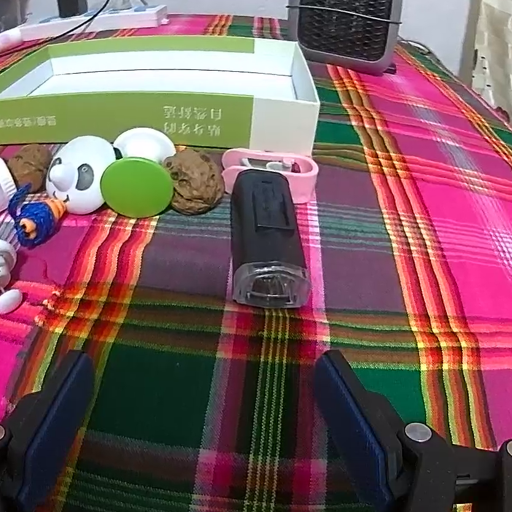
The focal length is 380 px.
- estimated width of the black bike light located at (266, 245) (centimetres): 2.5
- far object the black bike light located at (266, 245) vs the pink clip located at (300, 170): pink clip
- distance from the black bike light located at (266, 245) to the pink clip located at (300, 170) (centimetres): 7.5
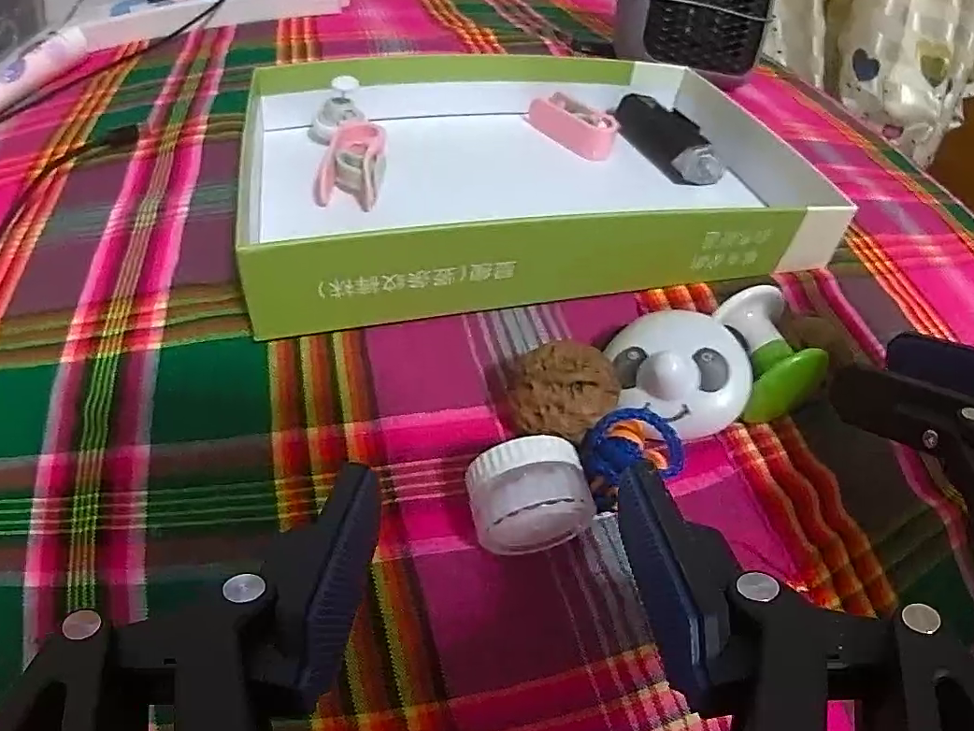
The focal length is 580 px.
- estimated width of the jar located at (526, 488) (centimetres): 2.6
